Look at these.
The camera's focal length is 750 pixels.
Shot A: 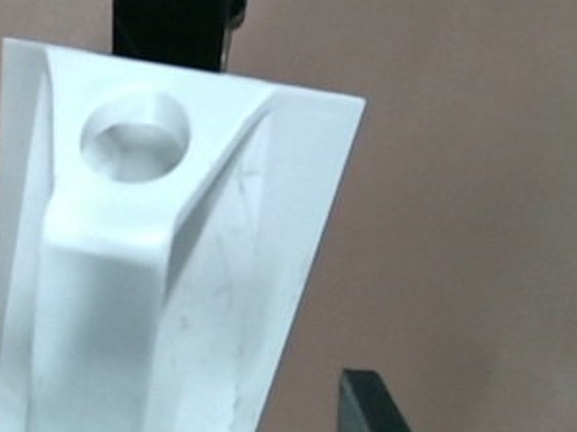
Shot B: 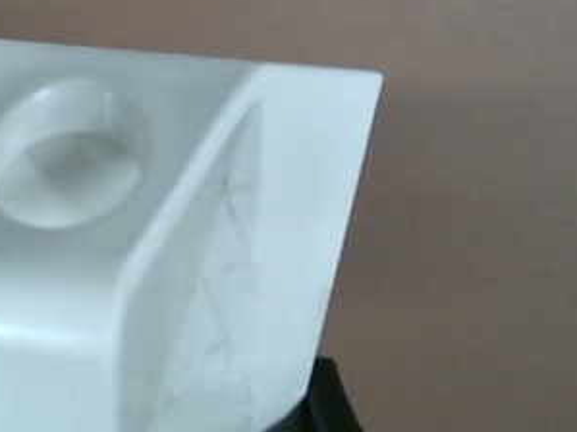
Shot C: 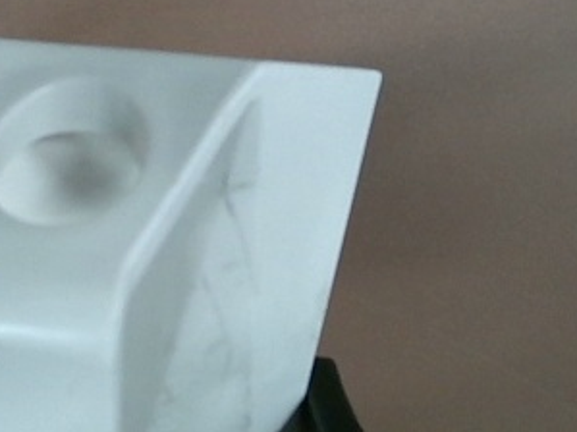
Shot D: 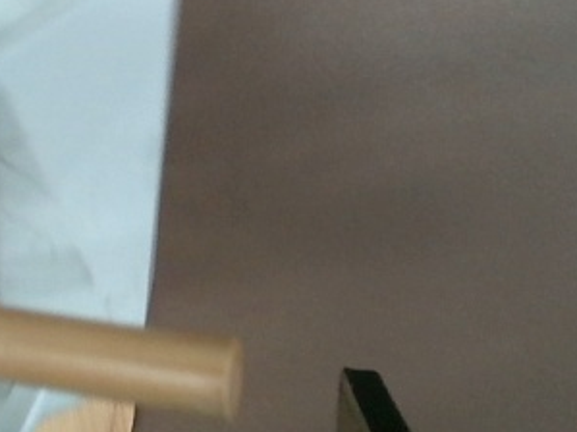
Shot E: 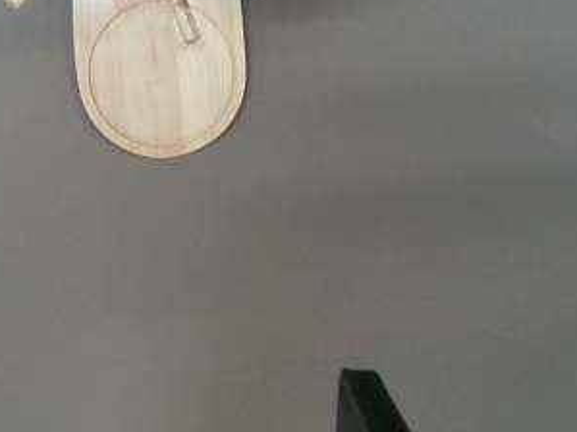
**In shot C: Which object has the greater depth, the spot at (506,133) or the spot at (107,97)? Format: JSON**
{"result": "spot at (506,133)"}

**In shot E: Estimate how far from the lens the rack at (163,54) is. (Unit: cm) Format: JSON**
{"result_cm": 58.6}

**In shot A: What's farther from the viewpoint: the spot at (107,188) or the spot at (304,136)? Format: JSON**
{"result": "spot at (304,136)"}

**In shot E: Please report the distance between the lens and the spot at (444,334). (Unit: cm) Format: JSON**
{"result_cm": 68.9}

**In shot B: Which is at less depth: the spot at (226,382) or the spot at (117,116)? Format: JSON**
{"result": "spot at (117,116)"}

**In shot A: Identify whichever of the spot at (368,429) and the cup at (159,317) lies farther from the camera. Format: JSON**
{"result": "cup at (159,317)"}

